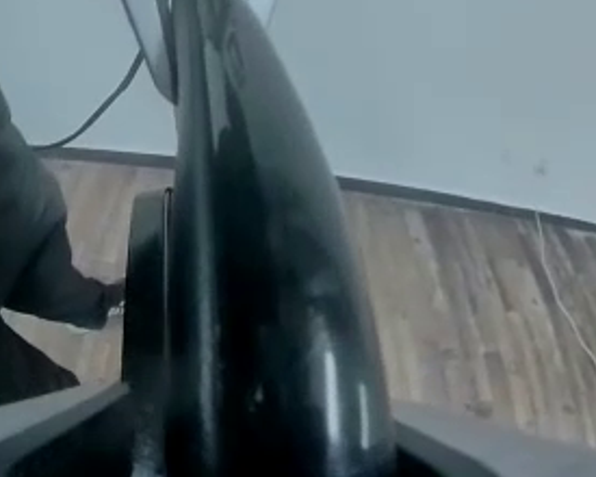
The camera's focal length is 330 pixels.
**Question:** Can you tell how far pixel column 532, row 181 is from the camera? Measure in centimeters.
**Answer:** approx. 145.0 cm

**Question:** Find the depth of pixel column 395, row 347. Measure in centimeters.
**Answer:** approx. 109.4 cm

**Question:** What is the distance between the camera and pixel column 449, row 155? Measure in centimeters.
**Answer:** approx. 131.3 cm

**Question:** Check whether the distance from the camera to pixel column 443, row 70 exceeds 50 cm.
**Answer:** yes

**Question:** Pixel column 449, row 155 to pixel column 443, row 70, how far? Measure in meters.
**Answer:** approx. 0.392 m

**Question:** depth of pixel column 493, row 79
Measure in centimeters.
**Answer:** approx. 103.6 cm

